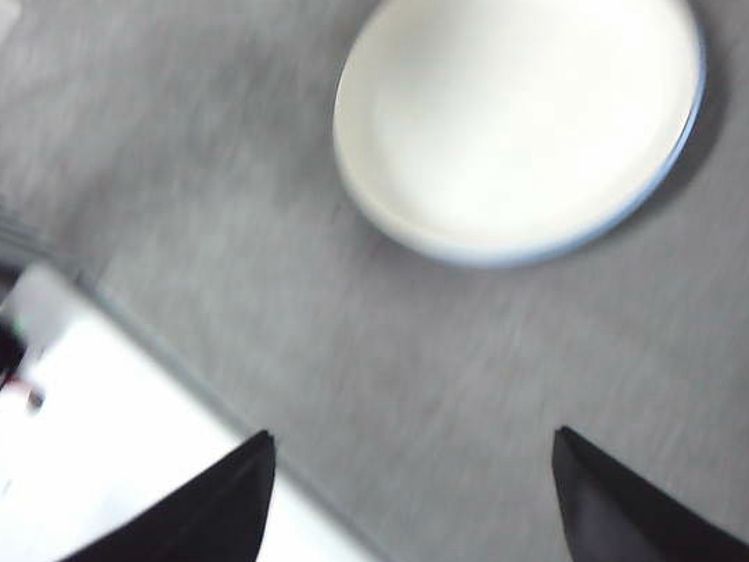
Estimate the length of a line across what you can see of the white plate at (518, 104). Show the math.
Real size ≈ 20.8 cm
Edges: (335, 117), (694, 117)
Size in the image = 694 − 335 = 359 px
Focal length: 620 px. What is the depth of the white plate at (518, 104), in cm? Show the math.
Distance from the camera = focal length × real size / size in the image = 620 × 20.8 / 359 = 35.9 cm
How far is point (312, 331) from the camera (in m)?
0.396
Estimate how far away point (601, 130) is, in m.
0.343
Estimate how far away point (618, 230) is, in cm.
33.3
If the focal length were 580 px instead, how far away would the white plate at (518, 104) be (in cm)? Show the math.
Distance from the camera = focal length × real size / size in the image = 580 × 20.8 / 359 = 33.6 cm
